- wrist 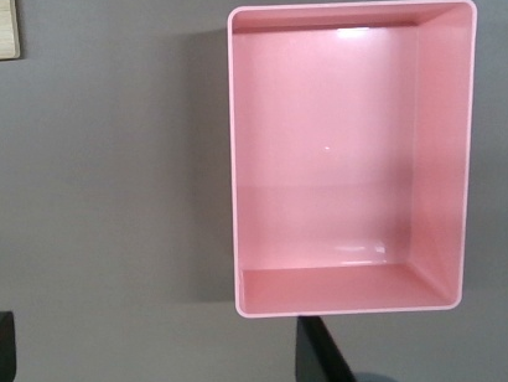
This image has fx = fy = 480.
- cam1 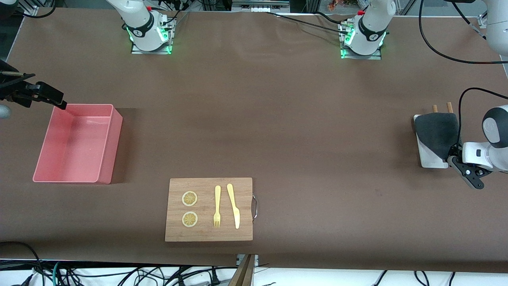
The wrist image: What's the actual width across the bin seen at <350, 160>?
10.0 inches.
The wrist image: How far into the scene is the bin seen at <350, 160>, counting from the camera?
23.0 inches.
